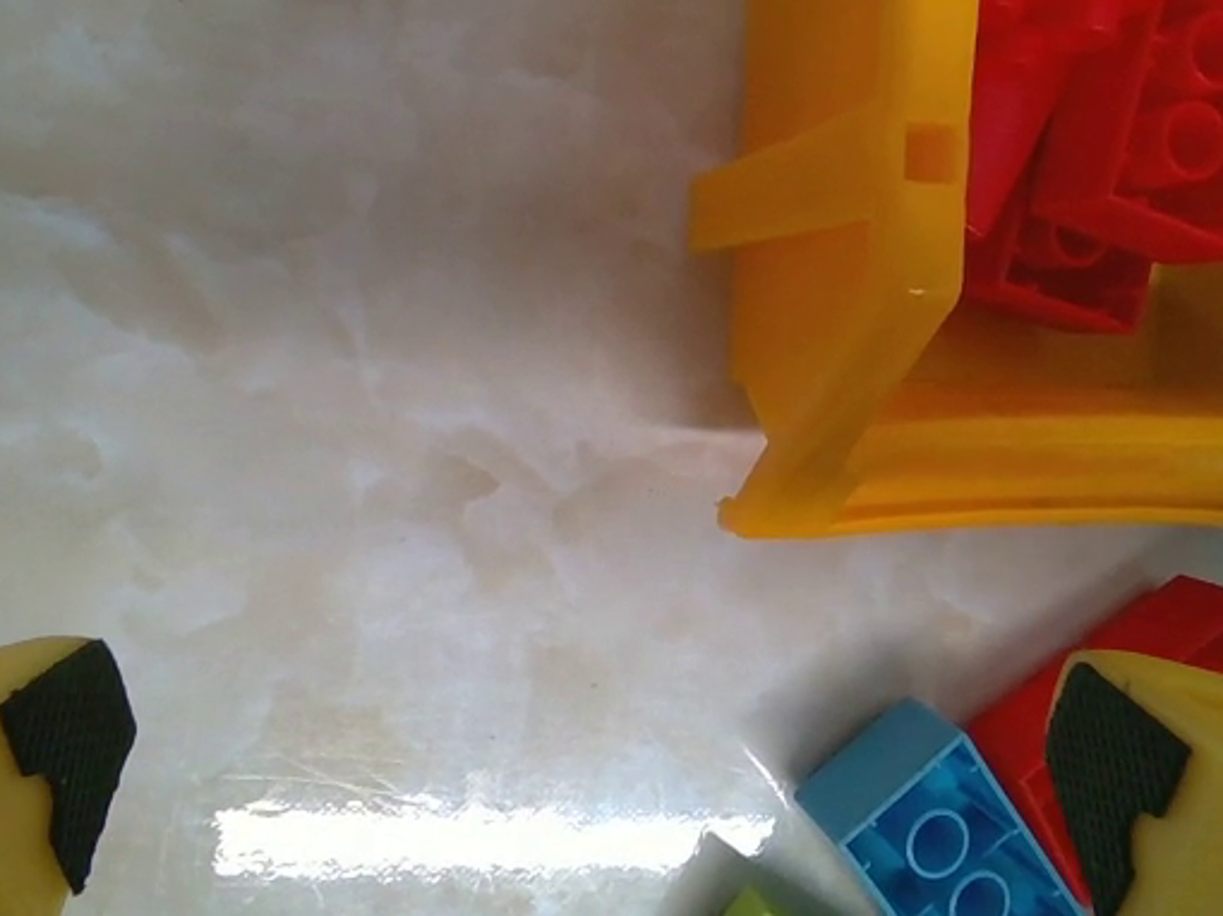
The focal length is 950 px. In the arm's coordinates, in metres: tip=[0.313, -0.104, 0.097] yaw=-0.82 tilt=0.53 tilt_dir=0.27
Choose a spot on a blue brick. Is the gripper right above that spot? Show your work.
Blue brick: pixel (910, 802)
Going straight down, the gripper lands at: (465, 536)
Gap right in the picture ≈ 0.082 m
Gap up in the picture ≈ -0.051 m
Picture right, in the arm's axes = (cos(yaw), sin(yaw)) = (cos(-0.82), sin(-0.82)) = (0.682, -0.731)
Picture up, in the arm's axes = (-sin(yaw), cos(yaw)) = (0.731, 0.682)
Move = gap right × picture right + gap up × picture up = 0.082 × (0.682, -0.731) + (-0.051) × (0.731, 0.682) = (0.019, -0.095) m
Target = tip + move = (0.313, -0.104) + (0.019, -0.095) = (0.332, -0.199) m
Length of the move = √(0.019² + (-0.095)²) = 0.097 m
Lined up (within 0.02 m)? 0.097 ≥ 0.02, so no
